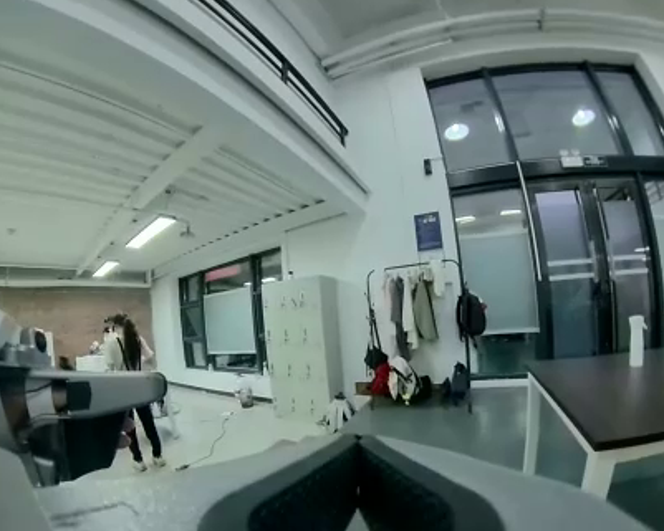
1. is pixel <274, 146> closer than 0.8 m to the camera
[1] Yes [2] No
[2] No
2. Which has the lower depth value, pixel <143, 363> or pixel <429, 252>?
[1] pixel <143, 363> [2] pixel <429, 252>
[1] pixel <143, 363>
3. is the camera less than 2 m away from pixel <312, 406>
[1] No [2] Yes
[1] No
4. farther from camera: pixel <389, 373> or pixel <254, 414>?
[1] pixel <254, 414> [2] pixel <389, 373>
[1] pixel <254, 414>
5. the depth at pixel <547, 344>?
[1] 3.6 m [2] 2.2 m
[2] 2.2 m
